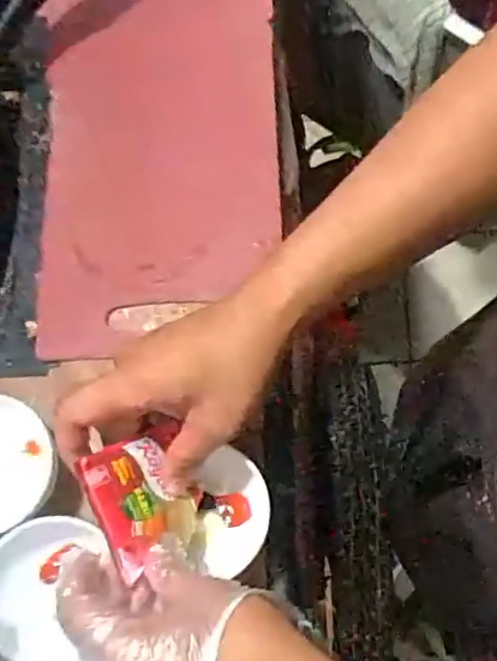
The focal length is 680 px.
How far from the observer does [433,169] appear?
1.300 ft

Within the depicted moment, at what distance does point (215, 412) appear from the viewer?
0.395m

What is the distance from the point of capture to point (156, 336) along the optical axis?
1.313ft

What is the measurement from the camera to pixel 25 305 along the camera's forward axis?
1.797 ft

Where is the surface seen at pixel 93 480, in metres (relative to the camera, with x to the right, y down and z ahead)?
(-0.088, 0.087, 0.397)

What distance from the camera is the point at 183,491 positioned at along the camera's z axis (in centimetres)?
43.4

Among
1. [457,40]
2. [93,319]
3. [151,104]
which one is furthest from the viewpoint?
[457,40]

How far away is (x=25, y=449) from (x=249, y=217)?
0.251 meters

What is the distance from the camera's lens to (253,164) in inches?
23.76

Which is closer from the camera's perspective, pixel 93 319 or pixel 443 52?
pixel 93 319

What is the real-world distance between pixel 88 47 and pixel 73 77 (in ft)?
0.096

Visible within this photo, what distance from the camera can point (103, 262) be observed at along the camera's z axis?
54.2cm

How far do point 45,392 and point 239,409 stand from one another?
19.3 centimetres

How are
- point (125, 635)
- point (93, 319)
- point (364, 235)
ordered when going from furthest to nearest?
point (93, 319)
point (364, 235)
point (125, 635)

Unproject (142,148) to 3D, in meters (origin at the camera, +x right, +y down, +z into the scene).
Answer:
(-0.083, -0.144, 0.600)

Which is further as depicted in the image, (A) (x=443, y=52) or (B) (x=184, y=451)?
(A) (x=443, y=52)

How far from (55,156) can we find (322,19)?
0.501m

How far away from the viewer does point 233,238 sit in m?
0.571

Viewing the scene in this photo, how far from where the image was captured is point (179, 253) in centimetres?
55.3

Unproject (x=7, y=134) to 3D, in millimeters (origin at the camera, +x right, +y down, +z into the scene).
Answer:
(-185, -148, 595)

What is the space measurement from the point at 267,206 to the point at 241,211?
22 mm

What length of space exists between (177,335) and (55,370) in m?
0.168
